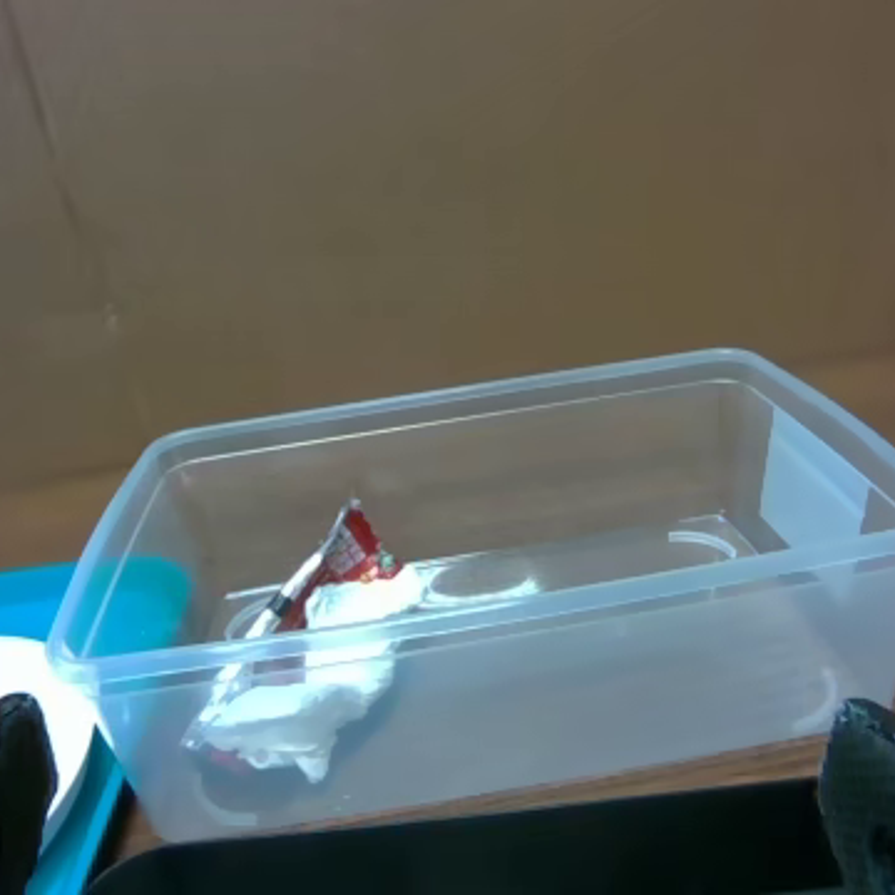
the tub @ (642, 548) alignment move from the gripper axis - right by 11.2 centimeters, down by 16.3 centimeters
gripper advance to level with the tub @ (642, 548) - 30.5 centimeters
